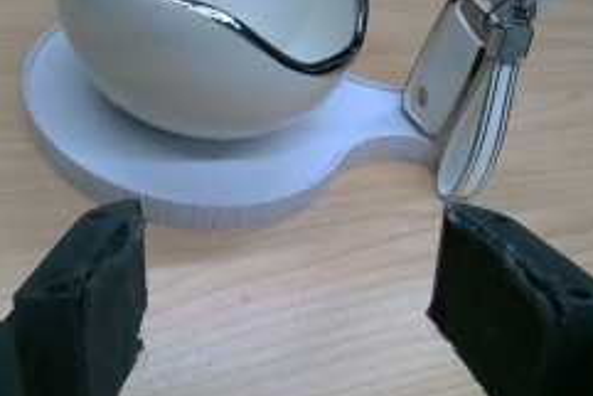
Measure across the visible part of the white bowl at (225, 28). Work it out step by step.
Real size ~ 12.7 cm
Edge pixels: (65, 27), (365, 27)
Apparent size = 365 - 65 = 300 px
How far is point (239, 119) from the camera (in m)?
0.212
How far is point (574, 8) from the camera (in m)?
0.501
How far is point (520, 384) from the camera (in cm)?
7.7
